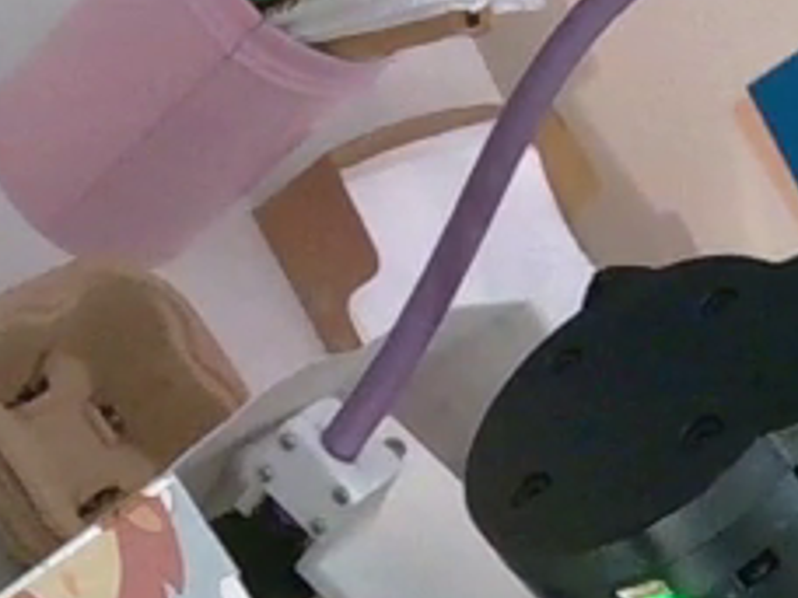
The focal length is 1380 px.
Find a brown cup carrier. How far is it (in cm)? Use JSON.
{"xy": [85, 375], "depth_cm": 51.6}
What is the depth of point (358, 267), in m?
0.628
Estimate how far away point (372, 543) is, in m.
0.264
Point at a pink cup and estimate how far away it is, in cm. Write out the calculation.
Pixel: (155, 106)
Opposite edges: (71, 7), (249, 190)
Apparent size = sqrt((249 - 71)^2 + (190 - 7)^2) = 255 px
Actual size ≈ 9.9 cm
Depth = focal length * actual size / apparent size = 1380 * 9.9 / 255 = 53.6 cm
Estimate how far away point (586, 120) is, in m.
0.890
